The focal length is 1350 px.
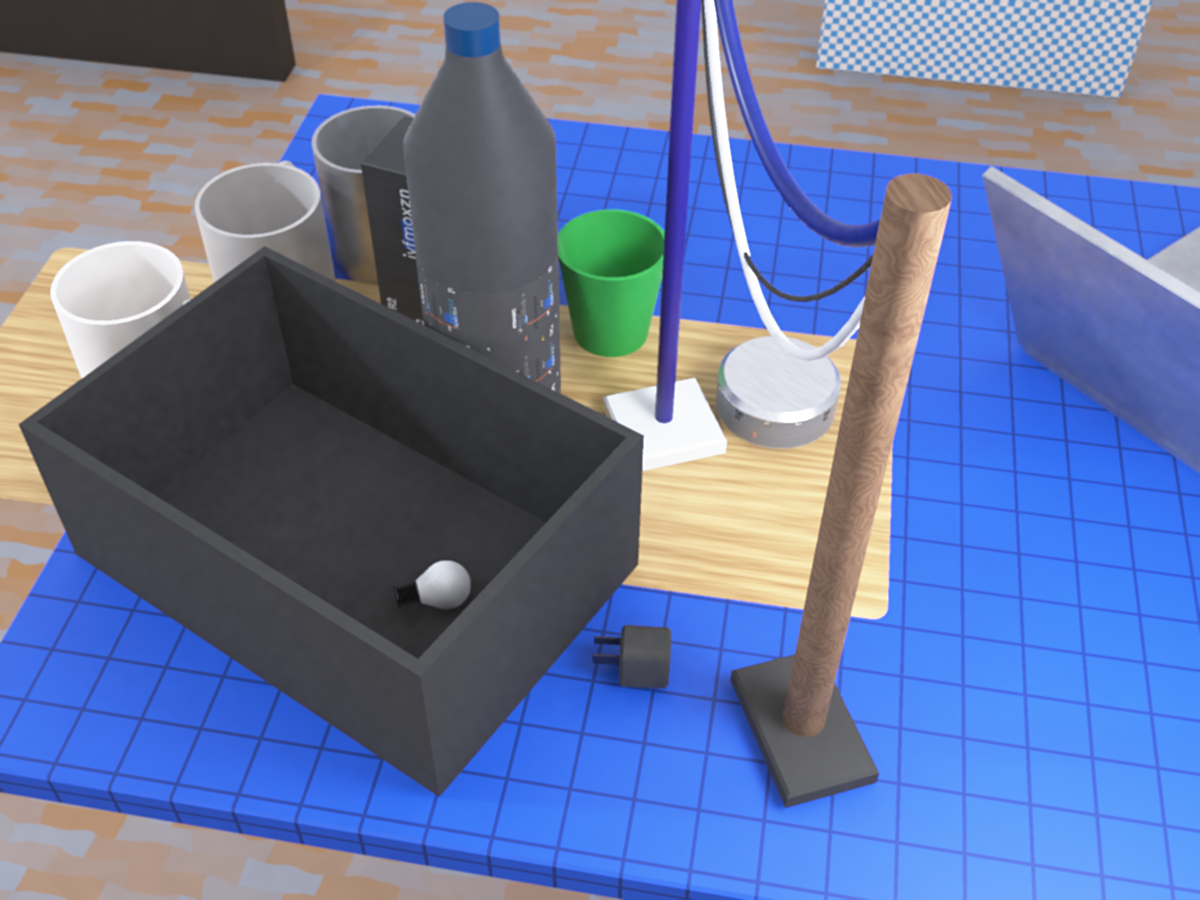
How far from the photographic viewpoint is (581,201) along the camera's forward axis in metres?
1.12

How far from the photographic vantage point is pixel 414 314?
38.87 inches

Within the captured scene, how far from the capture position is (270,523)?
34.66 inches

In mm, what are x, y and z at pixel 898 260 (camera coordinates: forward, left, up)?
(513, -113, 72)

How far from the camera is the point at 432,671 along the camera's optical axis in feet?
2.21

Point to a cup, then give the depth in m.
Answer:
(606, 301), 0.944 m

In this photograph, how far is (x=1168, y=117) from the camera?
9.202ft

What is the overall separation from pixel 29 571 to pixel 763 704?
4.973ft

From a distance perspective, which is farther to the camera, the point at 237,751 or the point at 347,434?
the point at 347,434

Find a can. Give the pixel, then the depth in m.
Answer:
(776, 394), 0.920 m

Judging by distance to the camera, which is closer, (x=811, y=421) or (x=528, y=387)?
(x=528, y=387)

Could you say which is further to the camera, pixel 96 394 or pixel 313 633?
pixel 96 394

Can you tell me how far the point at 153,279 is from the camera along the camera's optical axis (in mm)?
950

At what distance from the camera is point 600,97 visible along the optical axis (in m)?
2.84

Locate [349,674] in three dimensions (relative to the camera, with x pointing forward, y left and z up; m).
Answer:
(0.716, 0.133, -0.119)

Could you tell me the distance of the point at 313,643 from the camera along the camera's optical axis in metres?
0.72

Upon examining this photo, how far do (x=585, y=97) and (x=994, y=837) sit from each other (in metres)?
2.32

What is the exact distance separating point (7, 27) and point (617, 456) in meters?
2.64

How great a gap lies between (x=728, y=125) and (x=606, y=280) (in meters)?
1.94
